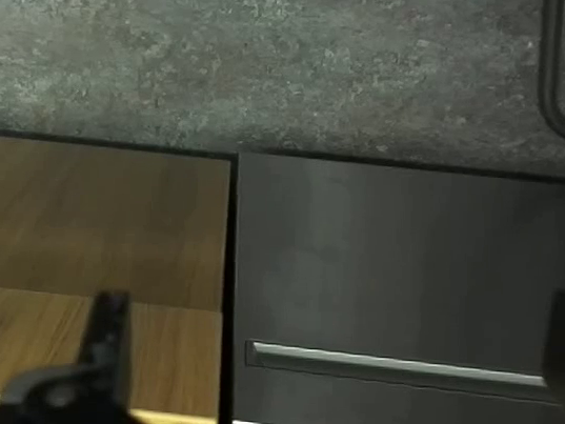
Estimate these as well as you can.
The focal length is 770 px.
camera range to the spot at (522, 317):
0.713 m
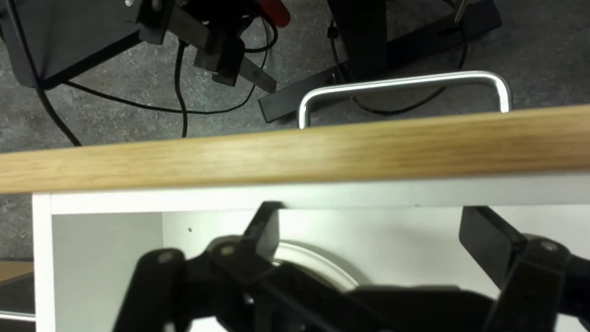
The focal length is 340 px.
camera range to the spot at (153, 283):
0.096 m
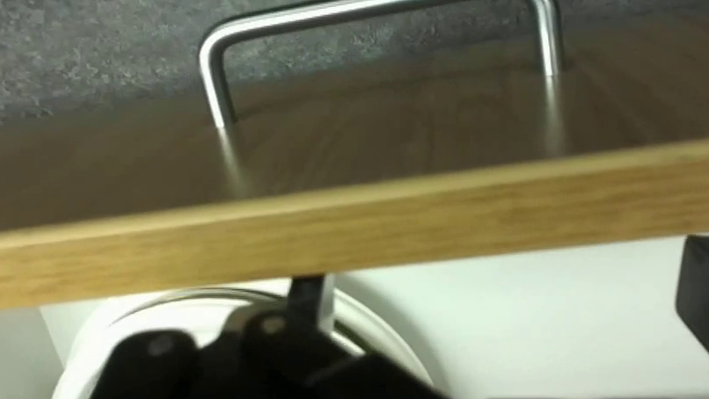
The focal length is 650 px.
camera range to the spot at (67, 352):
0.323 m
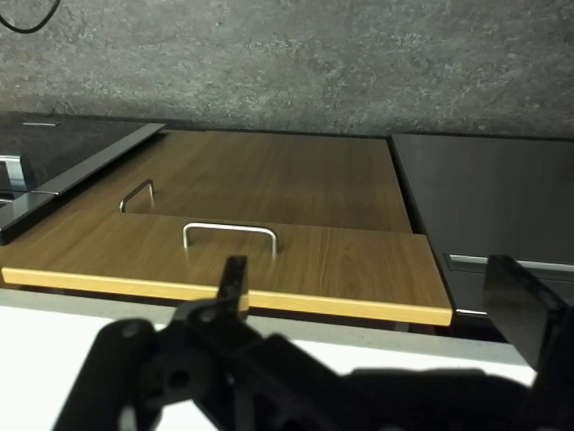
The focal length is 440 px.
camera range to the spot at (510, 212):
0.623 m
